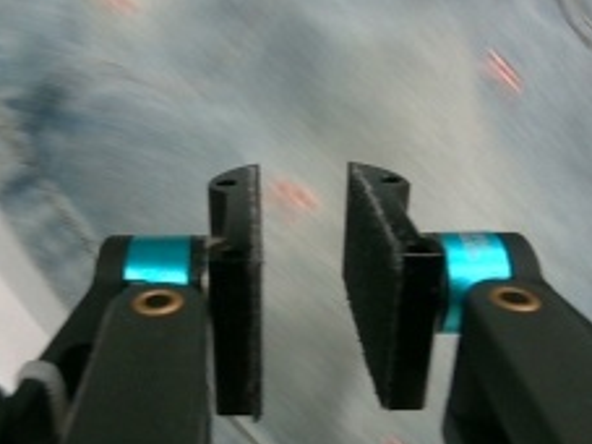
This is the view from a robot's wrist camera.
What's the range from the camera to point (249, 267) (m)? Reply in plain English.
Looks like 0.085 metres.
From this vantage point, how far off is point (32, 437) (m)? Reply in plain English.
Its depth is about 0.059 metres.
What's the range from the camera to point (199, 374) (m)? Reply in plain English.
About 0.060 metres from the camera.
